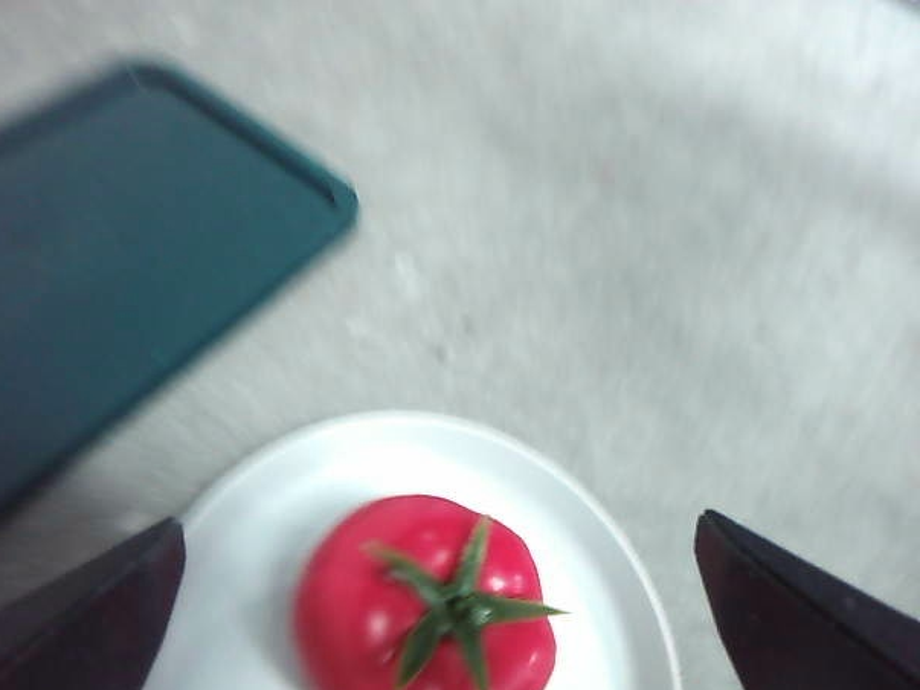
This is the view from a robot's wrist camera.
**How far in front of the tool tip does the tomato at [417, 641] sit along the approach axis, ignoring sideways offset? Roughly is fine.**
about 5 centimetres

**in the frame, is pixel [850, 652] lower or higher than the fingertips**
lower

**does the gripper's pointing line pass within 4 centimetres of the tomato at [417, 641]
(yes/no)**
no

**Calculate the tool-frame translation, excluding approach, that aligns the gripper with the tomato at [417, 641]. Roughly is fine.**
1 centimetre left, 7 centimetres down

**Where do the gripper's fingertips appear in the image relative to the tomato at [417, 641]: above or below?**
above

